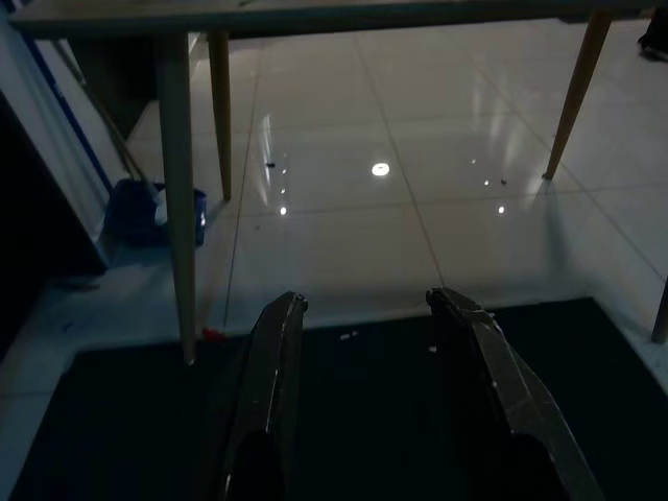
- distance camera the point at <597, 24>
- 101.0cm
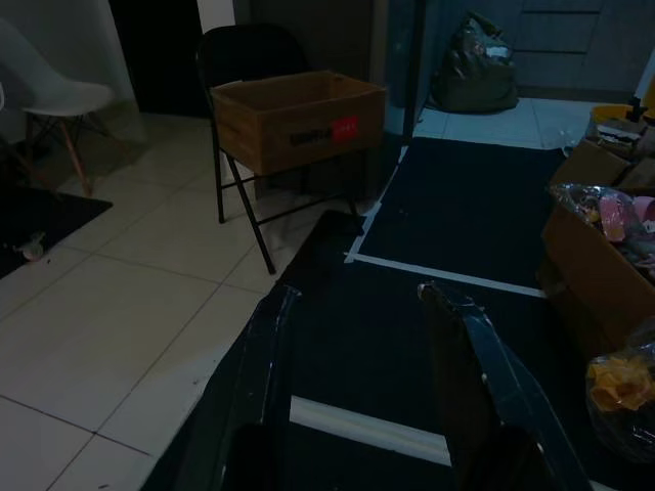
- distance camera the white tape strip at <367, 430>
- 95.0cm
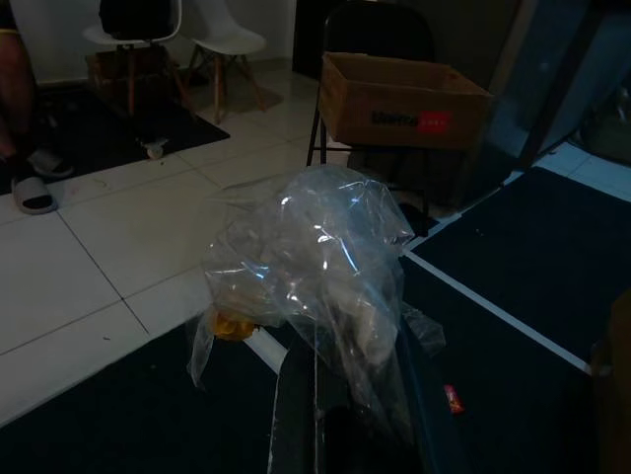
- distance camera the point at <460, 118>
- 116.5cm
